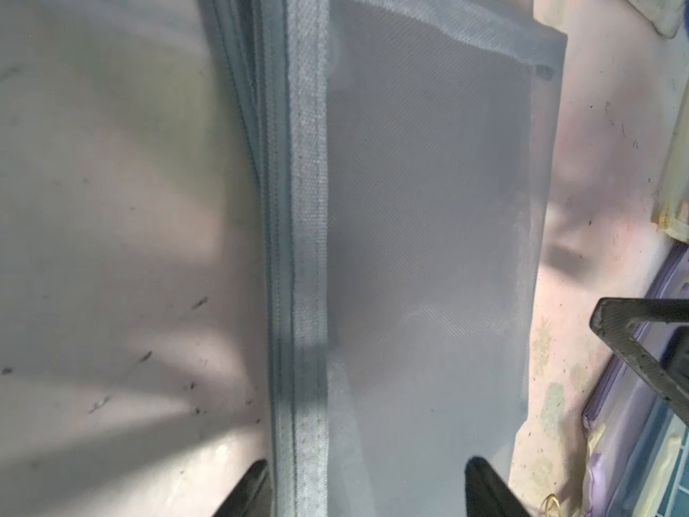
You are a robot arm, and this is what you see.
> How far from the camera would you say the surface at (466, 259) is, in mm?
about 137 millimeters
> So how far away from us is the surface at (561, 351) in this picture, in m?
about 0.223 meters
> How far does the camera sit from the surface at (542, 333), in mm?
about 203 millimeters
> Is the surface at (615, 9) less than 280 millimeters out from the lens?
yep
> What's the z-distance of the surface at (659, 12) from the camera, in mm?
about 199 millimeters
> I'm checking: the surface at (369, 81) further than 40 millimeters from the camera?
yep
